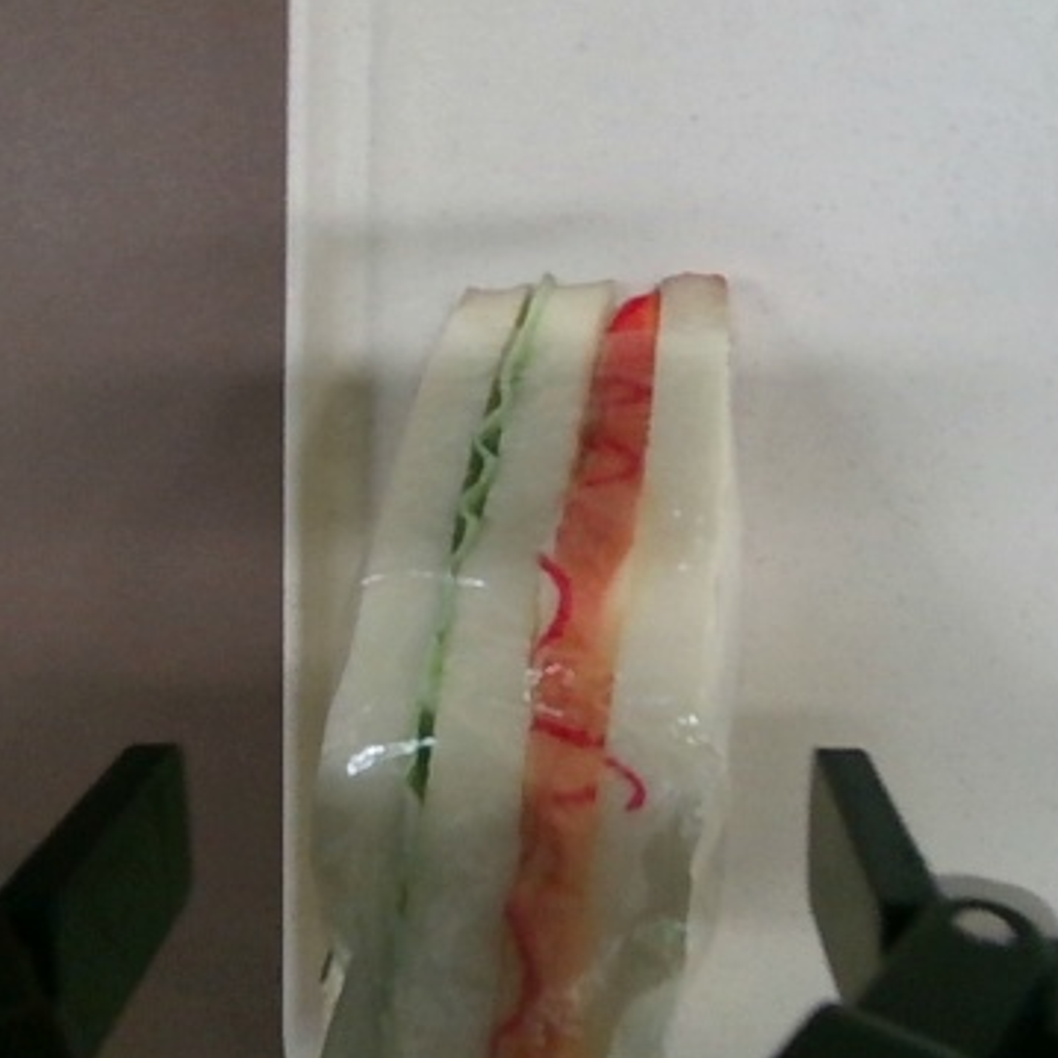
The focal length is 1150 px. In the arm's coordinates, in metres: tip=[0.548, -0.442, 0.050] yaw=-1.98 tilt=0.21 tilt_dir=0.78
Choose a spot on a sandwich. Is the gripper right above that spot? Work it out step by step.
Sandwich: at (540, 655)
Going straight down, the gripper lands at: (506, 770)
Gap right in the picture ~ 0.007 m
Gap up in the picture ~ 0.021 m
Picture right, in the arm's axes = (cos(yaw), sin(yaw)) = (cos(-1.98), sin(-1.98)) = (-0.398, -0.917)
Picture up, in the arm's axes = (-sin(yaw), cos(yaw)) = (0.917, -0.398)
Move = gap right * picture right + gap up * picture up = 0.007 * (-0.398, -0.917) + 0.021 * (0.917, -0.398) = (0.016, -0.015) m
Goal = tip + move = (0.548, -0.442) + (0.016, -0.015) = (0.564, -0.457) m
Length of the move = sqrt(0.016**2 + (-0.015)**2) = 0.022 m
Lined up (within 0.02 m)? 0.022 >= 0.02, so no
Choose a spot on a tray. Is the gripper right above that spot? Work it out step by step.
Tray: at (1056, 36)
Going straight down, the gripper lands at: (506, 770)
Gap right in the picture ~ 0.081 m
Gap up in the picture ~ 0.107 m
Picture right, in the arm's axes = (cos(yaw), sin(yaw)) = (cos(-1.98), sin(-1.98)) = (-0.398, -0.917)
Picture up, in the arm's axes = (-sin(yaw), cos(yaw)) = (0.917, -0.398)
Move = gap right * picture right + gap up * picture up = 0.081 * (-0.398, -0.917) + 0.107 * (0.917, -0.398) = (0.066, -0.117) m
Goal = tip + move = (0.548, -0.442) + (0.066, -0.117) = (0.614, -0.559) m
Length of the move = sqrt(0.066**2 + (-0.117)**2) = 0.134 m
Lined up (within 0.02 m)? 0.134 >= 0.02, so no
